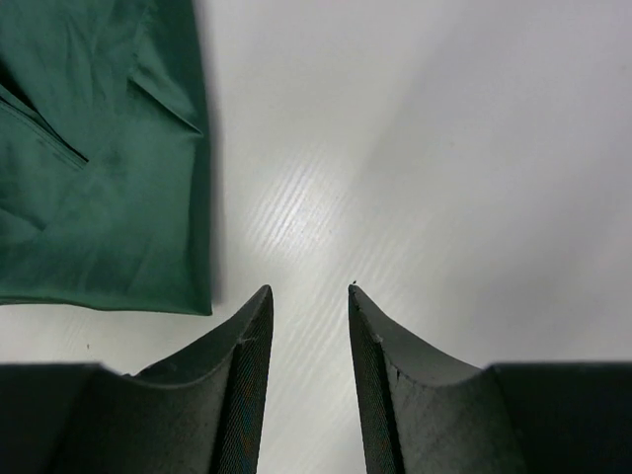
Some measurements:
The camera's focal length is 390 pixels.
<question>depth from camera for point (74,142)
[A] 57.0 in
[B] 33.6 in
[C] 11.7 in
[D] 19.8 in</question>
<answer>C</answer>
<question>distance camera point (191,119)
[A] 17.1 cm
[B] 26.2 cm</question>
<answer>B</answer>
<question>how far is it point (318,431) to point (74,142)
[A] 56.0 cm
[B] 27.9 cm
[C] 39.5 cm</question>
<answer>B</answer>
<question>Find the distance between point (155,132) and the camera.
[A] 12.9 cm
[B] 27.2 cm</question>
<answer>B</answer>
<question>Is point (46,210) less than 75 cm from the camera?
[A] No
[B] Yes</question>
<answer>B</answer>
